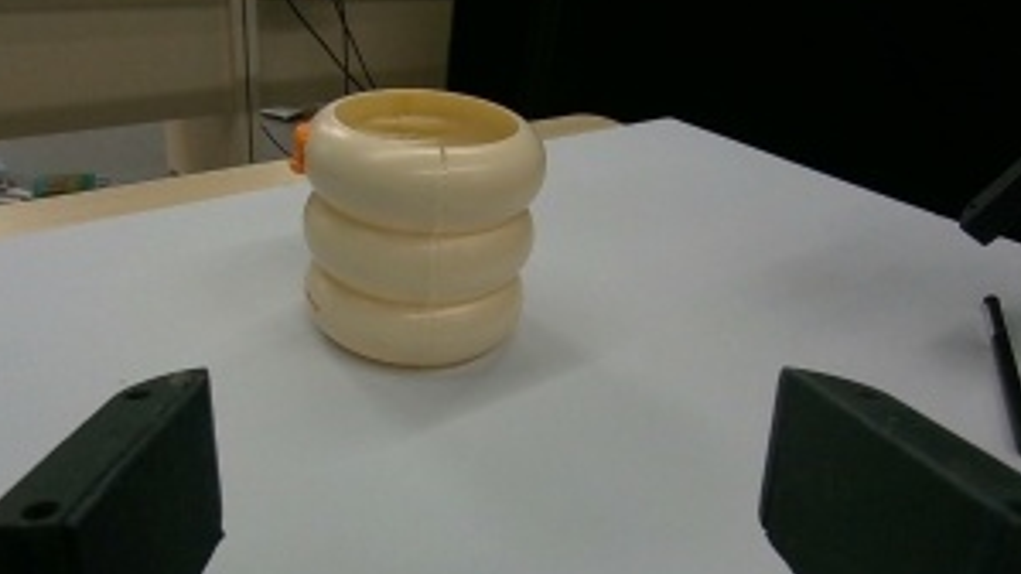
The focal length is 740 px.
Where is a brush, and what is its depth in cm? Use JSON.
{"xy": [1009, 374], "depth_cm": 35.9}
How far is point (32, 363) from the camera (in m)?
0.313
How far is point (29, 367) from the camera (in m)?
0.310
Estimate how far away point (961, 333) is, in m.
0.402
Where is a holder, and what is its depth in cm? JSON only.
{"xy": [425, 234], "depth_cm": 29.1}
